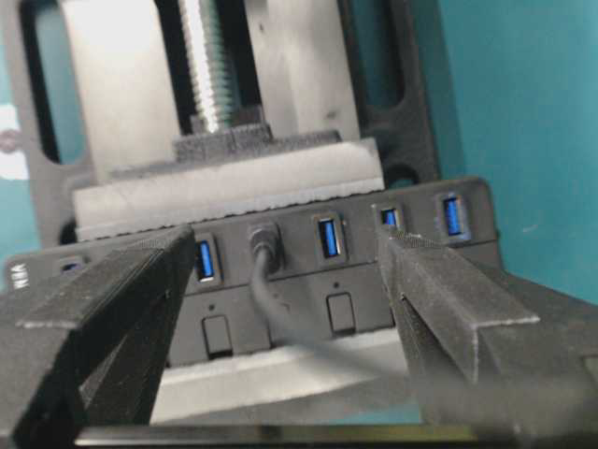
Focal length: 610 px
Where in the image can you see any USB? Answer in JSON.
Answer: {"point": [263, 245]}
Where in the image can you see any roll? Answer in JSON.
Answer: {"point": null}
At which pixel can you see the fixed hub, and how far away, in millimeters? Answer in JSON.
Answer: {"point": [299, 260], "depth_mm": 199}
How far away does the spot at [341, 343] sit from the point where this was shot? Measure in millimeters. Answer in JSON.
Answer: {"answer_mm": 201}
